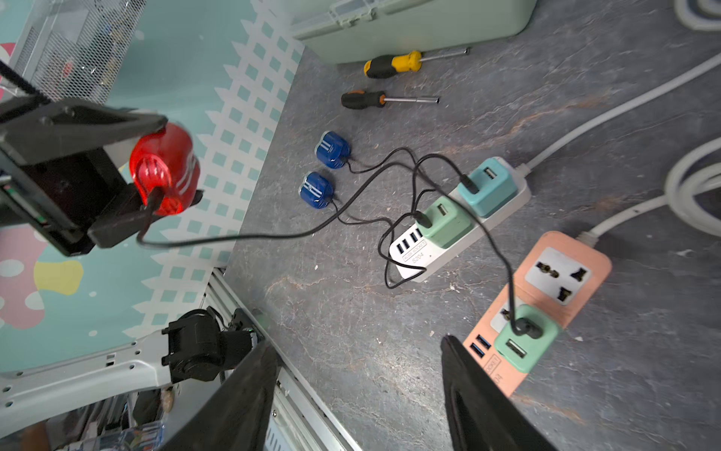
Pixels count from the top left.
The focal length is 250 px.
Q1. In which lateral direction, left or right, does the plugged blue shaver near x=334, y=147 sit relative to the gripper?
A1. left

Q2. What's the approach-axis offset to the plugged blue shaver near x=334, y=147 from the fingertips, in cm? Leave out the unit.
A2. 39.4

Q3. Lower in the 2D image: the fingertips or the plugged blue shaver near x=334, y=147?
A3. the fingertips

